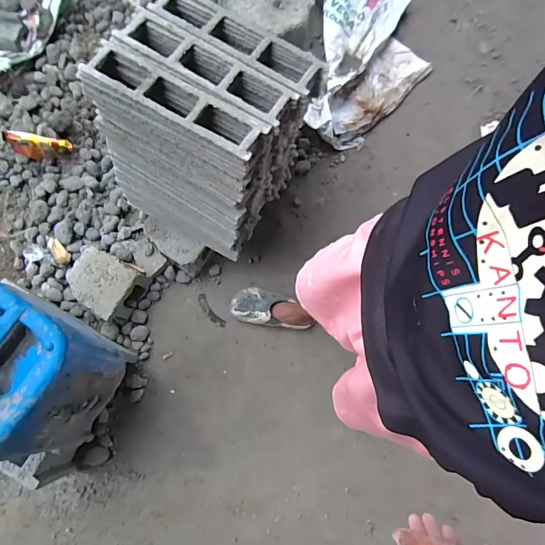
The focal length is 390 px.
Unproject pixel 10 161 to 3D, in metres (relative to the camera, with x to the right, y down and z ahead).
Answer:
(-0.954, -0.404, 1.425)

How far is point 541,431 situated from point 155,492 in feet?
3.979

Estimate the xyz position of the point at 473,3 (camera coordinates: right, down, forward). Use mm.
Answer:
(823, -1103, 1642)

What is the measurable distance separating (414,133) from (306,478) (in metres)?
1.289

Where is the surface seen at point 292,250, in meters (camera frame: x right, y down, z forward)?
(0.070, -0.077, 1.367)

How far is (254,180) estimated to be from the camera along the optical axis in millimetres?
922

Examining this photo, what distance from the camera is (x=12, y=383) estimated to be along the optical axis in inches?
27.34

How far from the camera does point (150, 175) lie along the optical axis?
0.986m

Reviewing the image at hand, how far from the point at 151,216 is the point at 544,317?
1130 millimetres

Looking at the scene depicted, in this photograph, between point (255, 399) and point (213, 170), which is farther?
point (255, 399)

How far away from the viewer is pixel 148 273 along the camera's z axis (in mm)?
1263

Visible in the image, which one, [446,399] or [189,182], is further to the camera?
[189,182]

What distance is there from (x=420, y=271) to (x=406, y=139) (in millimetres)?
1356

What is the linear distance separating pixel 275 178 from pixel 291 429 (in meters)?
0.783

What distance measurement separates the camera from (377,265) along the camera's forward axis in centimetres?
45.4

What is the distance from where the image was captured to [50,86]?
150.7 centimetres

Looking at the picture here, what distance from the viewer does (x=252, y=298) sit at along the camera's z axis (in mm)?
1266

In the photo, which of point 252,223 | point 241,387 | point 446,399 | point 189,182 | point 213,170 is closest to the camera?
point 446,399

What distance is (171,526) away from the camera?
3.814 ft

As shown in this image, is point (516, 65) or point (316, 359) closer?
point (316, 359)

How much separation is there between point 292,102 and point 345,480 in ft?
3.590

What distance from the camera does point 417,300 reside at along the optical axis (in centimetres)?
31.9

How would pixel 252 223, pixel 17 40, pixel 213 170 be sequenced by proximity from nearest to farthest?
pixel 213 170 → pixel 252 223 → pixel 17 40
